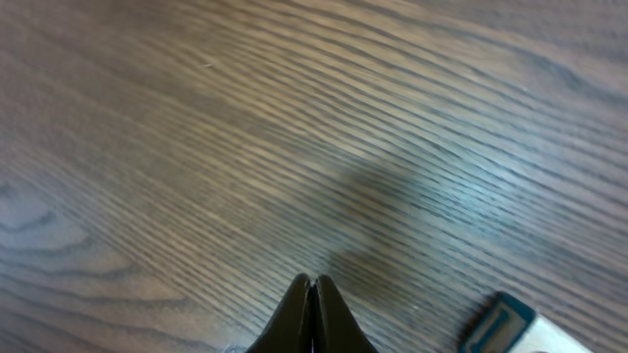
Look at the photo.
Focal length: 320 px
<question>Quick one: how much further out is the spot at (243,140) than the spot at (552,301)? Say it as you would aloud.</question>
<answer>Four centimetres</answer>
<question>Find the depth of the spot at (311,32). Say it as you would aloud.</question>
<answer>Fifteen centimetres</answer>
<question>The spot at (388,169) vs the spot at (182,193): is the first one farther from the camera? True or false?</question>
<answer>False</answer>
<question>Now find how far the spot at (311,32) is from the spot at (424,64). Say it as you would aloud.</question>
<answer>Five centimetres</answer>
